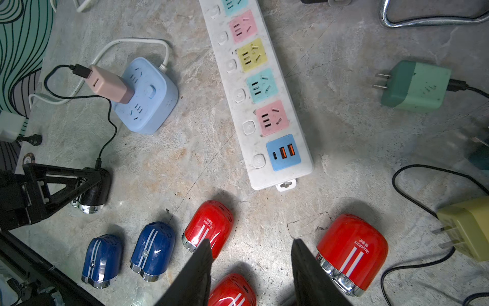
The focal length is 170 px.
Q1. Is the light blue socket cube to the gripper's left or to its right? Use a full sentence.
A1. To bring the tool in line with the light blue socket cube, nudge it left.

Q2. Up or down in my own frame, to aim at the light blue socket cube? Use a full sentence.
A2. Aiming the end effector at the light blue socket cube requires, in the camera image, a move up.

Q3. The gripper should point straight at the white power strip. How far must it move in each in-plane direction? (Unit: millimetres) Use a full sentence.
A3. The planar move that aligns the end effector with the white power strip is 13 mm right and 52 mm up.

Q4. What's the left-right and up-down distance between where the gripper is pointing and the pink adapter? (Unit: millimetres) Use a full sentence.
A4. Getting the TCP in line with the pink adapter takes 197 mm left and 59 mm up.

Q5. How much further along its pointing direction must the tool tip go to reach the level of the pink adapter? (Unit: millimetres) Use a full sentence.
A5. For the fingertips to be even with the pink adapter, the arm must advance 187 mm.

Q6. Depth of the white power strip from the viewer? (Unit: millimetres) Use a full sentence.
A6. The distance between the camera and the white power strip comes out to 219 mm.

